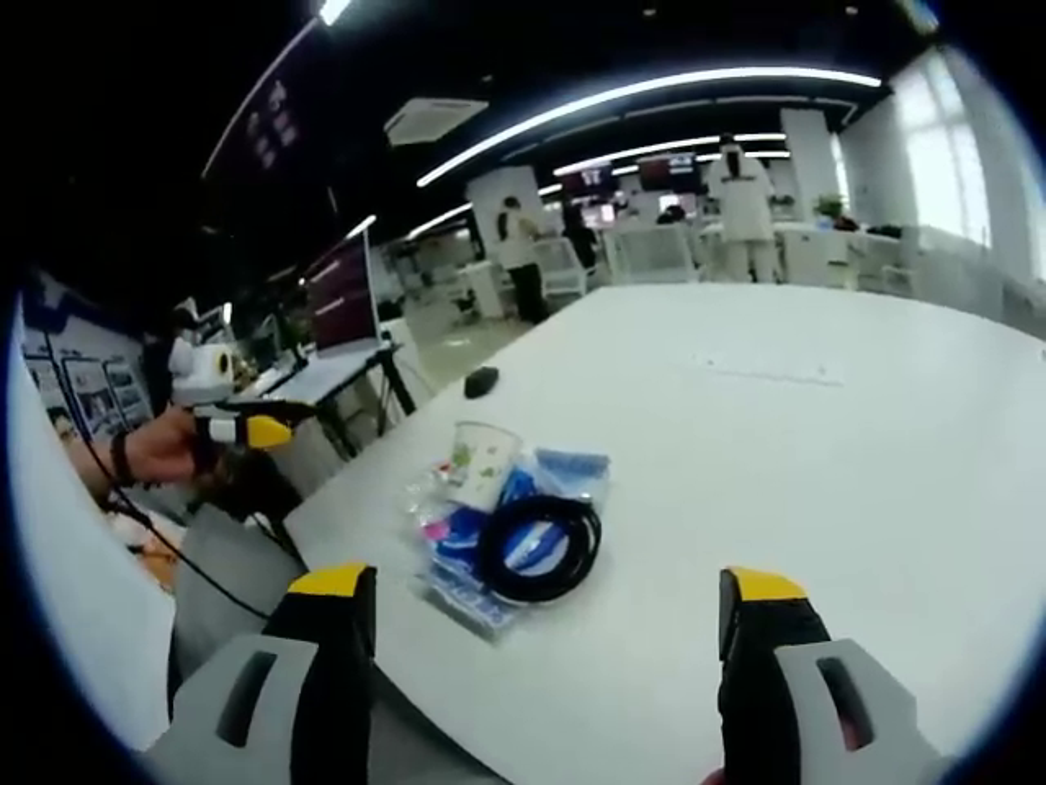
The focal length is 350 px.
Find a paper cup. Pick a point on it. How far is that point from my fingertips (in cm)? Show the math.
Where the fingertips would meet: pixel (566, 549), depth ~ 12.8 cm
Paper cup: pixel (484, 453), depth ~ 33.8 cm
Forward = object depth - fingertip depth = 33.8 - 12.8 = 21.0 cm
Right of the fingertips ~ -6.4 cm
Down from the fingertips ~ -1.0 cm
Straight-line distance = sqrt(forward**2 + right**2 + down**2) = sqrt(21.0**2 + (-6.4)**2 + (-1.0)**2) = 22.0 cm
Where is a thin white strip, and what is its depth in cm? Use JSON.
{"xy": [514, 131], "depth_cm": 329.6}
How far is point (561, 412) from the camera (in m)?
0.521
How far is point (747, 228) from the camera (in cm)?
202.2
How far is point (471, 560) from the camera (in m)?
0.285
